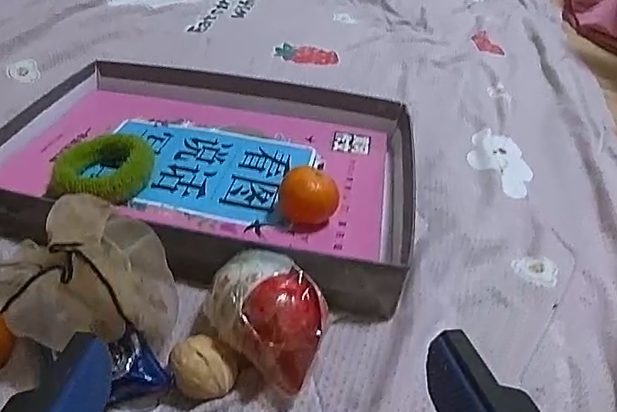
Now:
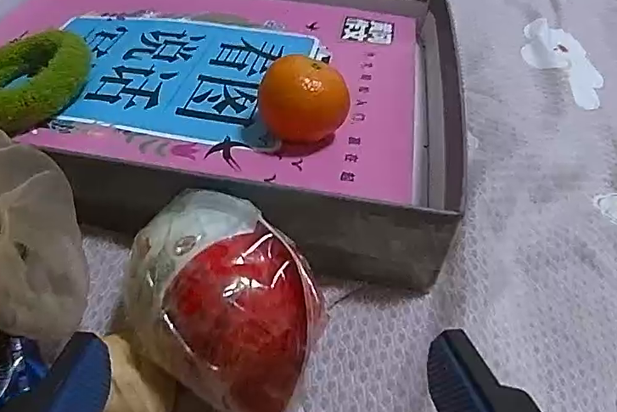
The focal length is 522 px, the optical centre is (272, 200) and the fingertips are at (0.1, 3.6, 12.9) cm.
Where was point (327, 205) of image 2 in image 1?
[326, 261]
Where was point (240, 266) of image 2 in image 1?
[284, 289]
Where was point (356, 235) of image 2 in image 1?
[343, 280]
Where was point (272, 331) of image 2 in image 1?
[302, 323]
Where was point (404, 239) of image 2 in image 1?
[374, 282]
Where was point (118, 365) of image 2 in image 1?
[204, 351]
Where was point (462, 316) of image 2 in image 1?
[411, 332]
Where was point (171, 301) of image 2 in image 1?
[247, 307]
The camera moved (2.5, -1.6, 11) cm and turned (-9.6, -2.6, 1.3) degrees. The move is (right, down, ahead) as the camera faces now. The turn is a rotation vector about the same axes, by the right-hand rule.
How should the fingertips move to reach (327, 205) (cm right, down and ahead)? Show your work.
Same point in image 1: (326, 261)
Lens distortion: small
With the camera's turn undone = (326, 261) rotated by (9.6, 2.6, -1.3) degrees = (350, 172)
Disparity in y = 172 − 205 = -33 px
Pixels from centre = 172 − 200 = -28 px
Depth = (focal length × move down − pixels from centre × move ahead) ÷ disparity = (522 × (-1.6) − (-28) × 11) ÷ (-33) = (-835.2 − (-308)) ÷ (-33) = -527.2 ÷ (-33) = 16.0 cm
Right of the camera = (x − centre x) × depth ÷ focal length = (327 − 272) × 16.0 ÷ 522 = 1.7 cm
Down from the camera = (y − centre y) × depth ÷ focal length = (205 − 200) × 16.0 ÷ 522 = 0.2 cm
Offset = (right, down, depth) − fingertips = (1.7, 0.2, 16.0) − (0.1, 3.6, 12.9) = (1.6, -3.4, 3.1) cm
Between the fingers? no
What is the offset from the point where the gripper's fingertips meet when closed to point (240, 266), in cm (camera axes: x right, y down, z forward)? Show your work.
Same point in image 1: (284, 289)
Lens distortion: small
With the camera's turn undone = (284, 289) rotated by (9.6, 2.6, -1.3) degrees = (308, 200)
Disparity in x = 308 − 240 = 68 px
Pixels from centre = 308 − 272 = 36 px
Depth = (focal length × move right − pixels from centre × move ahead) ÷ disparity = (522 × 2.5 − 36 × 11) ÷ 68 = (1305 − 396) ÷ 68 = 909 ÷ 68 = 13.4 cm
Right of the camera = (x − centre x) × depth ÷ focal length = (240 − 272) × 13.4 ÷ 522 = -0.8 cm
Down from the camera = (y − centre y) × depth ÷ focal length = (266 − 200) × 13.4 ÷ 522 = 1.7 cm
Offset = (right, down, depth) − fingertips = (-0.8, 1.7, 13.4) − (0.1, 3.6, 12.9) = (-0.9, -1.9, 0.5) cm
Between the fingers? maybe
